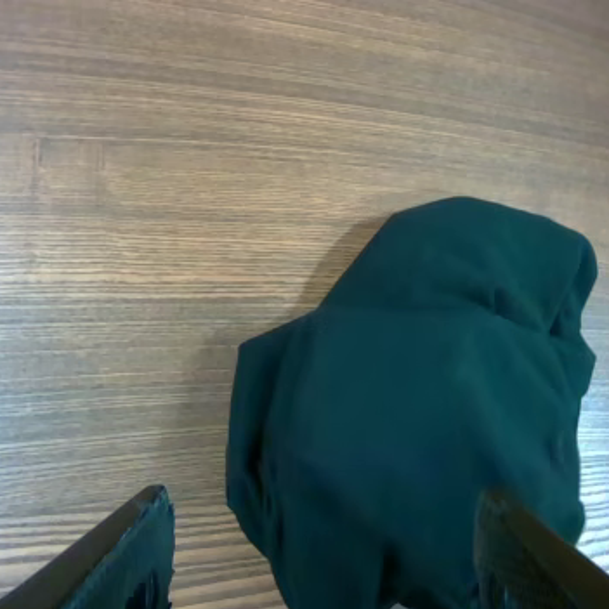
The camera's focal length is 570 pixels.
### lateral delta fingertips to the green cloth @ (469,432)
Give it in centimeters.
7.4 centimeters right

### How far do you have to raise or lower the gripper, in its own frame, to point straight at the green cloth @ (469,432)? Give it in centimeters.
11.4 centimeters down

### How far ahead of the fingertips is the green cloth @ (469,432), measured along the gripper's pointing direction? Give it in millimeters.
166 millimeters

